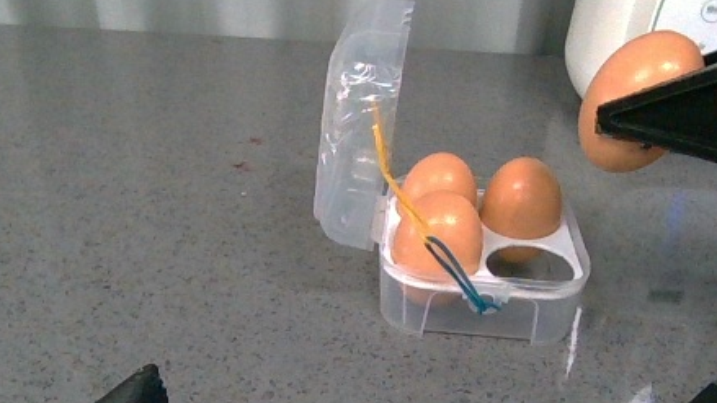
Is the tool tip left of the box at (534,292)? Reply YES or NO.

YES

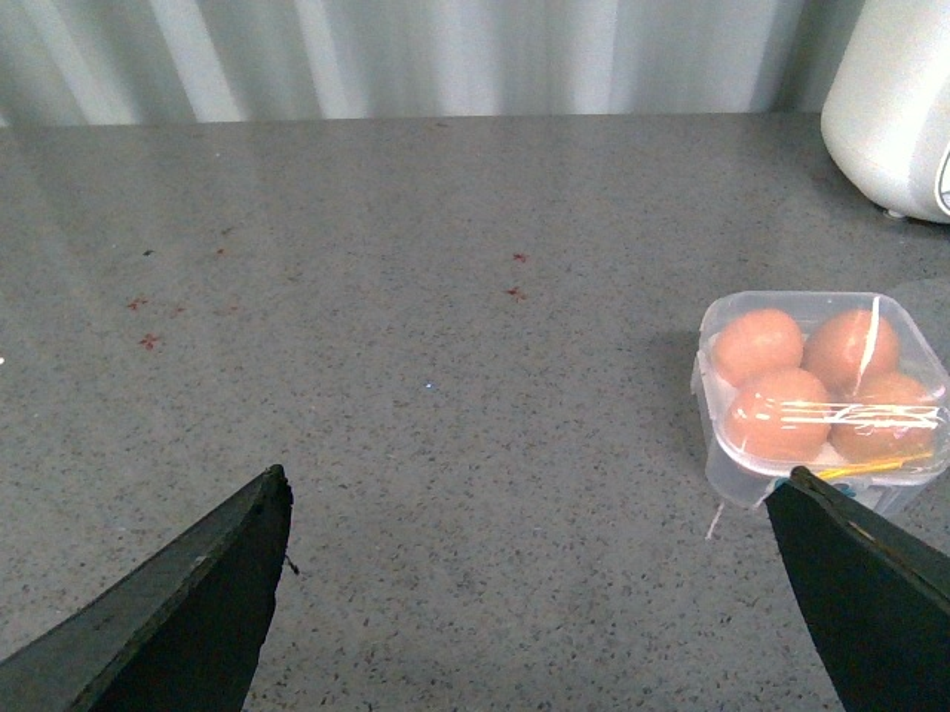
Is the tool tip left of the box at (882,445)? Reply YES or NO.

YES

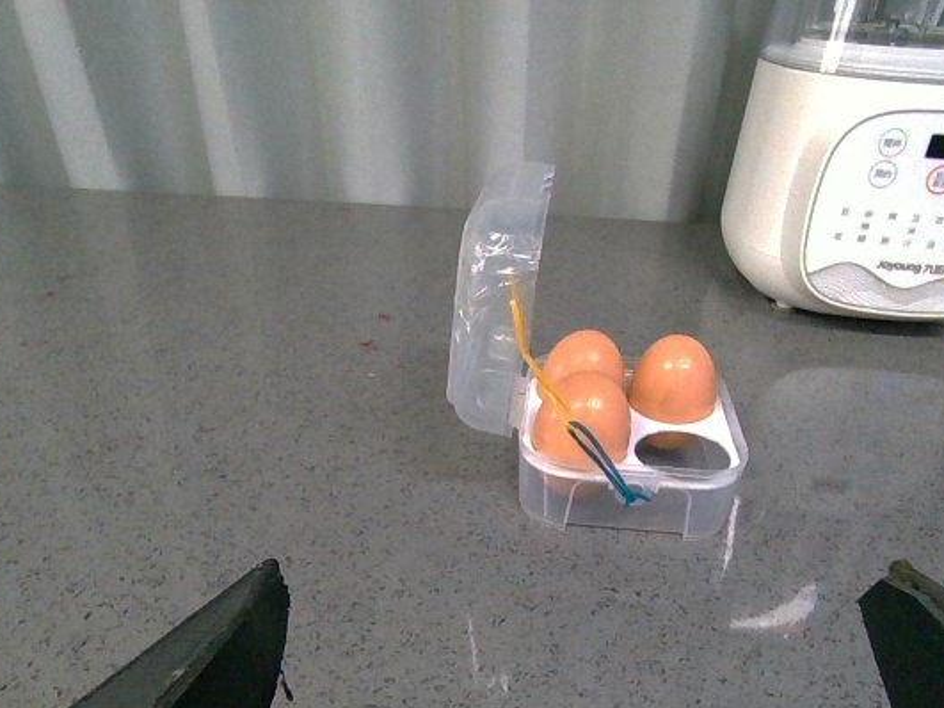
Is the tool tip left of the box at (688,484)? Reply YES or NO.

YES

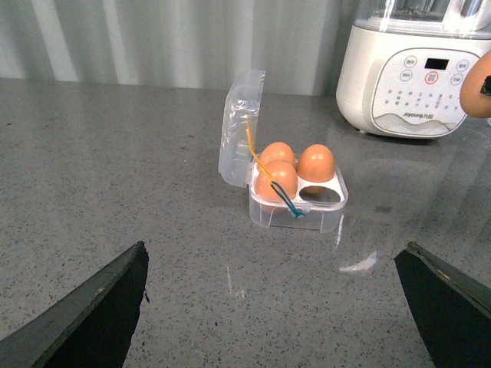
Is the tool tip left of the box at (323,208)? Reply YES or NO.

YES

